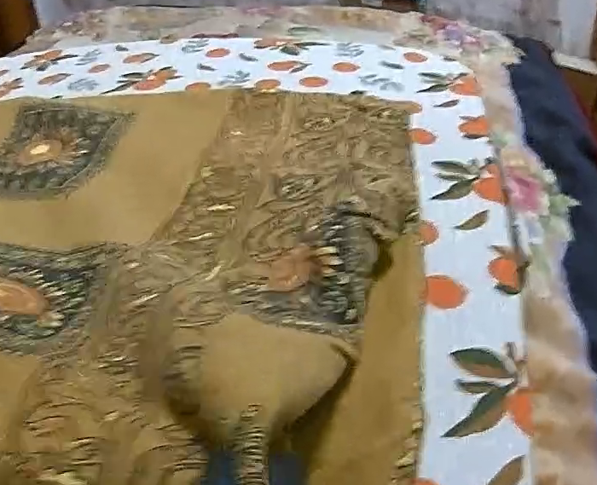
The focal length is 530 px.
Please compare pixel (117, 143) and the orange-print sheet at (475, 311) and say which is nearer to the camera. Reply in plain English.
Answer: Weighing pixel (117, 143) against the orange-print sheet at (475, 311) for camera distance, the nearer is the orange-print sheet at (475, 311).
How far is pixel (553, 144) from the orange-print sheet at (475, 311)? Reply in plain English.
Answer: The distance from pixel (553, 144) to the orange-print sheet at (475, 311) is 30.9 inches.
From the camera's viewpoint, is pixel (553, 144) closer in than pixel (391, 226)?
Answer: No.
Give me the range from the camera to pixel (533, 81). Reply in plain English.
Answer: Measured from the camera, pixel (533, 81) is 44.1 inches away.
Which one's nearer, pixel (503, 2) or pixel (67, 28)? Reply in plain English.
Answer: Between pixel (503, 2) and pixel (67, 28), the one closer to the camera is pixel (67, 28).
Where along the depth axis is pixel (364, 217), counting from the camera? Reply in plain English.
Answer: Relative to the camera, pixel (364, 217) sits at a depth of 9.2 inches.
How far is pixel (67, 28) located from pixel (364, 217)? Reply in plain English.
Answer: The distance separating pixel (67, 28) and pixel (364, 217) is roughly 57.7 inches.
